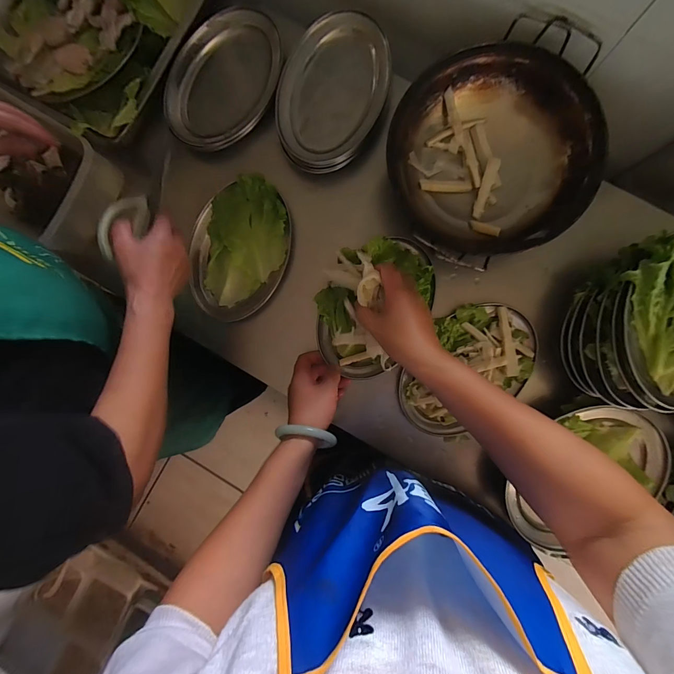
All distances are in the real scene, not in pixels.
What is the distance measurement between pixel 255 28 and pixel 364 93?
18.6 centimetres

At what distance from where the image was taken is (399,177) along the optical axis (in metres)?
0.44

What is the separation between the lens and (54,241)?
1.508 ft

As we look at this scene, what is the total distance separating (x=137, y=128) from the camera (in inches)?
19.64

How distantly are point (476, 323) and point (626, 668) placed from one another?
1.181 feet

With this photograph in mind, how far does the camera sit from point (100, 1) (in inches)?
19.49

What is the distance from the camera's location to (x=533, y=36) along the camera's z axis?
402 millimetres

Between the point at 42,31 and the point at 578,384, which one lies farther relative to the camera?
the point at 42,31

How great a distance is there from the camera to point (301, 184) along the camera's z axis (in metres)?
0.54

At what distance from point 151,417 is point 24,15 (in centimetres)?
64.7

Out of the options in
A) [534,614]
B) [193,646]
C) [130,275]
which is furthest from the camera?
[130,275]

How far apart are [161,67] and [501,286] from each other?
1.909 feet

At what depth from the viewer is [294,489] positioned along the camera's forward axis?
0.38 meters

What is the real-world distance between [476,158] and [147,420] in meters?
0.53

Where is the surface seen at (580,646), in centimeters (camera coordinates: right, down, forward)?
(14.1, 17.9, 19.6)

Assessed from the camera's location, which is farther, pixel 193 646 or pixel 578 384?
pixel 578 384

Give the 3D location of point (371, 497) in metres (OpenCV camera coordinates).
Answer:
(0.035, 0.160, 0.337)

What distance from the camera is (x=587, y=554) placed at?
0.916 feet

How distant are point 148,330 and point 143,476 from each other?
15.2cm

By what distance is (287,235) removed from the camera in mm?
506

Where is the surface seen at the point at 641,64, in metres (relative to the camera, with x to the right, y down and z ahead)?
(0.352, -0.316, 0.392)

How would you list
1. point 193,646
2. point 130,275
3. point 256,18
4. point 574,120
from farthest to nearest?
point 256,18 → point 574,120 → point 130,275 → point 193,646

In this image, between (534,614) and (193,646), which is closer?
(534,614)
